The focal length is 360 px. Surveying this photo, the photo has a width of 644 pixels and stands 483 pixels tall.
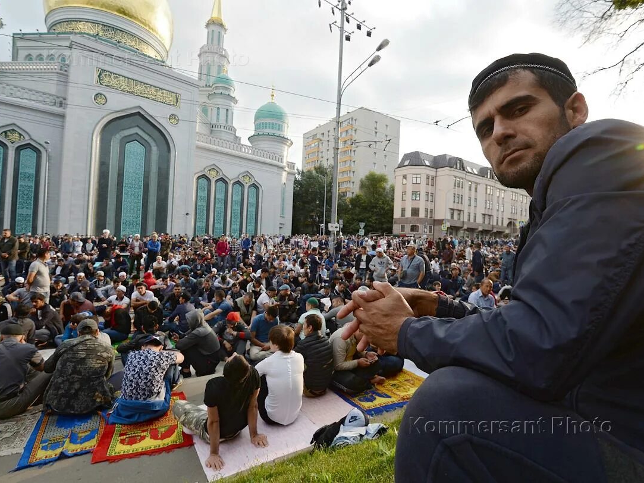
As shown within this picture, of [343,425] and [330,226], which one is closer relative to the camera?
[343,425]

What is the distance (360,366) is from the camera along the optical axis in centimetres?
570

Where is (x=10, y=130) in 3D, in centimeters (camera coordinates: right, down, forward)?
(-1973, -703, 2312)

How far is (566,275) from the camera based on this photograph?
0.77m

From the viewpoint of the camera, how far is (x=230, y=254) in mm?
18320

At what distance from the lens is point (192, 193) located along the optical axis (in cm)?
2965

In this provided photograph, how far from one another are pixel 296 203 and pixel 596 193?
165 ft

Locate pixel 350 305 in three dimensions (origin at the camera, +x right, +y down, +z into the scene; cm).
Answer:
(10, 23, 130)

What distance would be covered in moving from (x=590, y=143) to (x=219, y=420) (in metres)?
4.37

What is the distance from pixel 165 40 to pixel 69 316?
1253 inches

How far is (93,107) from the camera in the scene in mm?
24833

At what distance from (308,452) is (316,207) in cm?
4676

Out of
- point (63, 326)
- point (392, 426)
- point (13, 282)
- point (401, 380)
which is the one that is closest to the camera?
point (392, 426)

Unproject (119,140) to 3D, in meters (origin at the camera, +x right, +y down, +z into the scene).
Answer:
(-14.55, -7.30, 26.12)

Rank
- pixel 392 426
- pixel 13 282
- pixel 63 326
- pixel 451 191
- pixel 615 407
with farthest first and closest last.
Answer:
1. pixel 451 191
2. pixel 13 282
3. pixel 63 326
4. pixel 392 426
5. pixel 615 407

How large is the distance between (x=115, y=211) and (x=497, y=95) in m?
29.1

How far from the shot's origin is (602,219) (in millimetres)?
775

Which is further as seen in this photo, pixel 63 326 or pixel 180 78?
pixel 180 78

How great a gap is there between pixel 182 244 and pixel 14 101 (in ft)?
46.6

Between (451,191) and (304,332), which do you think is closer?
(304,332)

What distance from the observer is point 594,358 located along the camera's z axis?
29.9 inches

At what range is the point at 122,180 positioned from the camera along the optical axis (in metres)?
26.3

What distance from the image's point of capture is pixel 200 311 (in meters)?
6.62
